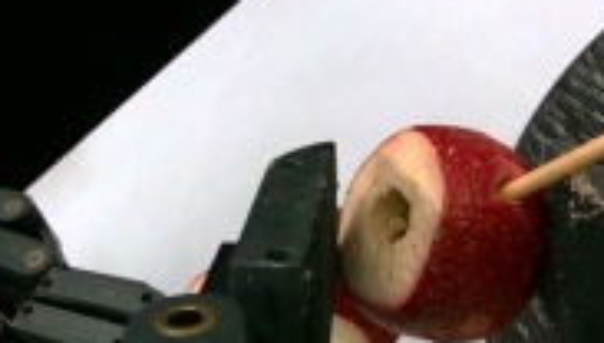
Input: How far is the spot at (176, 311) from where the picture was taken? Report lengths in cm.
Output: ~7.1 centimetres
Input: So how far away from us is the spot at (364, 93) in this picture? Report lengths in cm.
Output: ~32.5 centimetres
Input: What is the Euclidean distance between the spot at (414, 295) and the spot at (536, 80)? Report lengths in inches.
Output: ~7.6 inches
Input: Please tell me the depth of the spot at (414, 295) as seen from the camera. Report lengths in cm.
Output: ~8.7 centimetres
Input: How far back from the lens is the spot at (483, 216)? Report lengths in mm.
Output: ~83 millimetres
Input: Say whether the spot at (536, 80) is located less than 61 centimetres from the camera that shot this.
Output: yes
